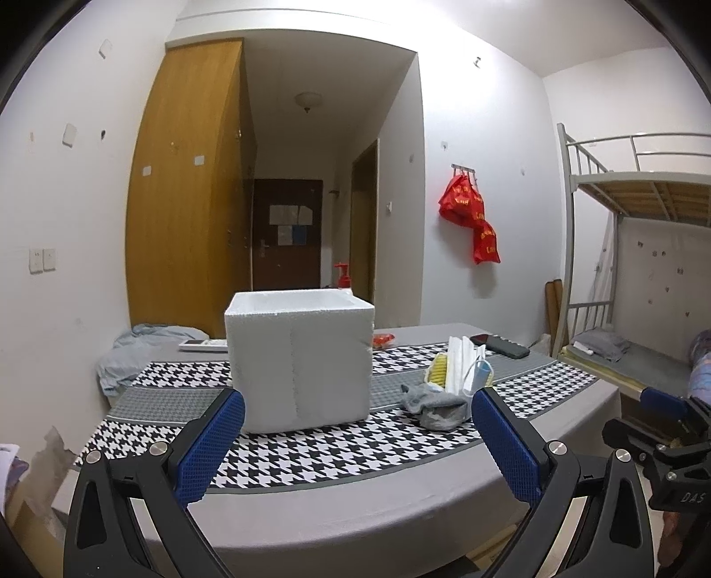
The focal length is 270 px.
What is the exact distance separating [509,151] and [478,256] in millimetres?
997

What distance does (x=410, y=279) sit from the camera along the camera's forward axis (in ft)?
5.929

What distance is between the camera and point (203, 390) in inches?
16.05

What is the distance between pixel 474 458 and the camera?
27.1 cm

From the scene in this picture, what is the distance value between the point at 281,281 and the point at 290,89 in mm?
2705

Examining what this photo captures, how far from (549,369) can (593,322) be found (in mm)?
1723

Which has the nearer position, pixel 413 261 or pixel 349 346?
pixel 349 346

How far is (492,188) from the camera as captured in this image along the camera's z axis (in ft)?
5.513

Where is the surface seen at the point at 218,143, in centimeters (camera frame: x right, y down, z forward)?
(-83.2, -99.7, 126.4)

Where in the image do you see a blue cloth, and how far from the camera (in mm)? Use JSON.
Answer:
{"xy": [129, 356], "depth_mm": 986}

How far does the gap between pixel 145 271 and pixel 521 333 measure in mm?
2799

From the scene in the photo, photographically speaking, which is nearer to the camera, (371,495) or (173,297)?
(371,495)

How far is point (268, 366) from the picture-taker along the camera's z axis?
0.972 ft

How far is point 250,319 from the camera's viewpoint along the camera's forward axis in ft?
0.918

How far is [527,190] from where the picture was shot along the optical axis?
5.862 ft

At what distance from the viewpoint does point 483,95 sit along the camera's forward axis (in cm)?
150.2

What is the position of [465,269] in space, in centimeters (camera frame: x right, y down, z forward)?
(72.4, -27.0, 173.3)
